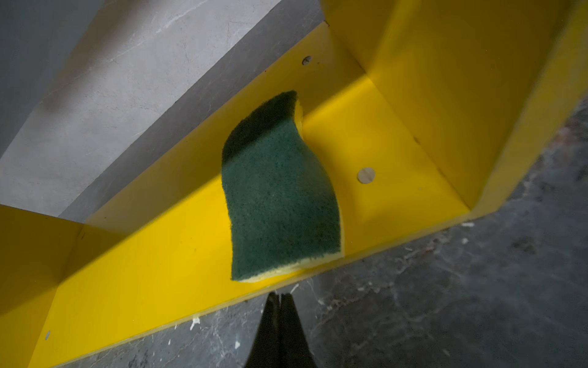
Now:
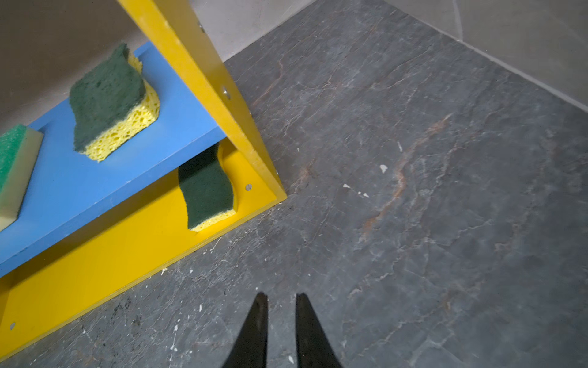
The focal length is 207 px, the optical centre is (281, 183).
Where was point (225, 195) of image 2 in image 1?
[313, 195]
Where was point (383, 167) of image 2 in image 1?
out of view
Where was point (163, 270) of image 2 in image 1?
[195, 320]
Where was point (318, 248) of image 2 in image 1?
out of view
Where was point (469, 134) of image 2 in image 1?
out of view
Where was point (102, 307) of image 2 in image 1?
[118, 351]
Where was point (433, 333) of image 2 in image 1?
out of view
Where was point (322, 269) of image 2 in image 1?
out of view
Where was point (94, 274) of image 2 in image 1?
[114, 297]
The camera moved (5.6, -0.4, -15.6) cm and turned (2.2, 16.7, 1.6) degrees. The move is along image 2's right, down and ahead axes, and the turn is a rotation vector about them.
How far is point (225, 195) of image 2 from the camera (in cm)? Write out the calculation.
Match in image 1: (313, 195)
Lens distortion: small
Without the rotation = (313, 195) rotated by (-2.2, -16.7, -1.6) degrees = (253, 203)
Shift in x = 253 - 225 = 28 px
Pixels from centre = 253 - 281 = -28 px
Depth = (focal length × move right - pixels from centre × move ahead) / shift = (207 × 5.6 - (-28) × (-15.6)) / 28 = (1159.2 - 436.8) / 28 = 722.4 / 28 = 25.8 cm
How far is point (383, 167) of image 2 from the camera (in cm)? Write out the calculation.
Match in image 1: out of view, so can't triangulate
Estimated depth ≈ 24.6 cm
